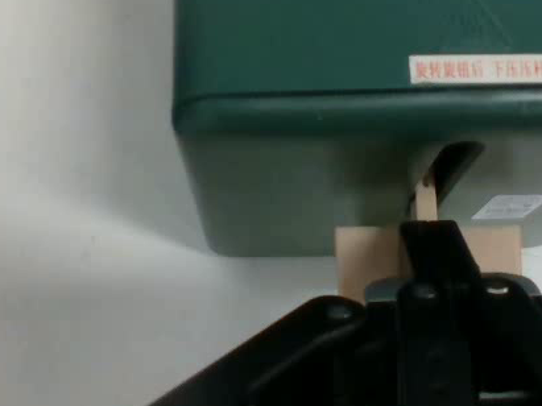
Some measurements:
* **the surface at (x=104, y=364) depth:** 29.8 cm
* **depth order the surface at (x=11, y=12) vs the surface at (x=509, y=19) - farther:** The surface at (x=11, y=12)
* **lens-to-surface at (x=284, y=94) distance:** 16.1 cm
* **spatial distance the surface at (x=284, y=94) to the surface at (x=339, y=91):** 1.1 cm
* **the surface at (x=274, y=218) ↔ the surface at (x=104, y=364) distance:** 10.2 cm
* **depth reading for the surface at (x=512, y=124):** 16.4 cm
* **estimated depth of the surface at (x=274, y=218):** 23.8 cm
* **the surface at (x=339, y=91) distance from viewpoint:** 16.0 cm
